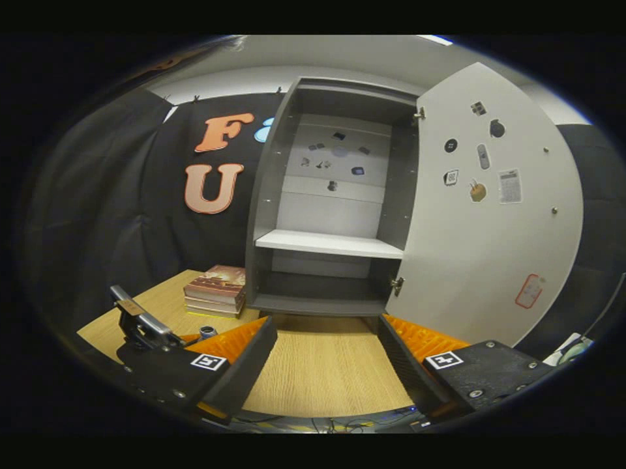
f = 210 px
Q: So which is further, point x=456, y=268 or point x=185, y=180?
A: Point x=185, y=180, it's more distant.
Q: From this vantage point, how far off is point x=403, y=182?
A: Close to 57.6 centimetres.
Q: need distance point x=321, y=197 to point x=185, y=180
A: Roughly 73.2 centimetres.
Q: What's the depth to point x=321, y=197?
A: Point x=321, y=197 sits about 76.6 centimetres away.
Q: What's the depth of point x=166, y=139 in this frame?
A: About 83.4 centimetres.
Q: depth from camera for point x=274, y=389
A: Approximately 31.5 centimetres.
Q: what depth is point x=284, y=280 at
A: Approximately 75.3 centimetres.
